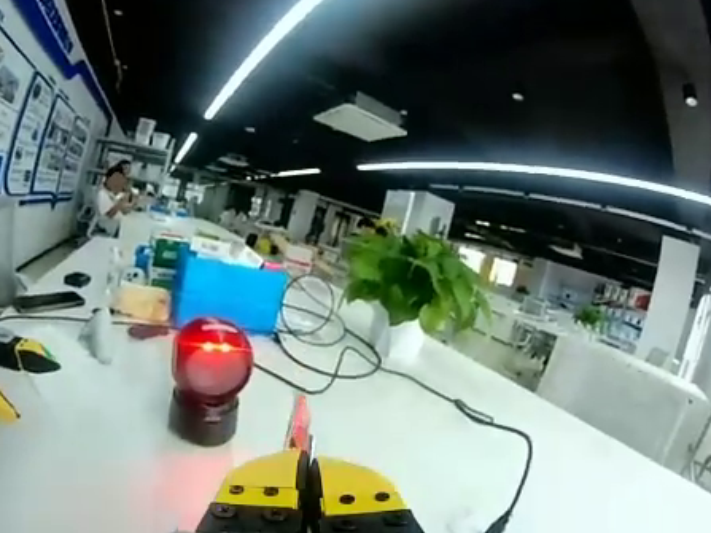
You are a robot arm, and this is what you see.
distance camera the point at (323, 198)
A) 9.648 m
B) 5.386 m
B
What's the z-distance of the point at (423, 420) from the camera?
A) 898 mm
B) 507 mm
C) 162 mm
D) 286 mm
B
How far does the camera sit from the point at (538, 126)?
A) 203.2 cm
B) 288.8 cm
B
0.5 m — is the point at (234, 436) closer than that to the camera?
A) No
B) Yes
B
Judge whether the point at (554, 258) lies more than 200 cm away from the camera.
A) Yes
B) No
A
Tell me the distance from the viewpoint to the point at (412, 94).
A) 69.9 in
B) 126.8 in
B
